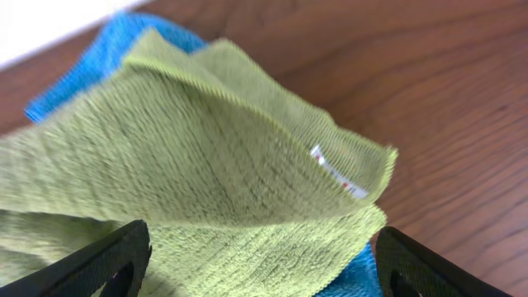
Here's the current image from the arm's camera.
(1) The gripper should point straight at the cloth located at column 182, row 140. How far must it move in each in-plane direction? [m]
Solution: left: 0.040; up: 0.018
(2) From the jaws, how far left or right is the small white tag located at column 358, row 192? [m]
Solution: right: 0.049
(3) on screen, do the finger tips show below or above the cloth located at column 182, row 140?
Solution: below
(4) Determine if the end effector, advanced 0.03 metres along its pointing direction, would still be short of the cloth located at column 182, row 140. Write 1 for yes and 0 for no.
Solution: 1
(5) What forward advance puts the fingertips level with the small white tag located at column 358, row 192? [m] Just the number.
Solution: 0.043
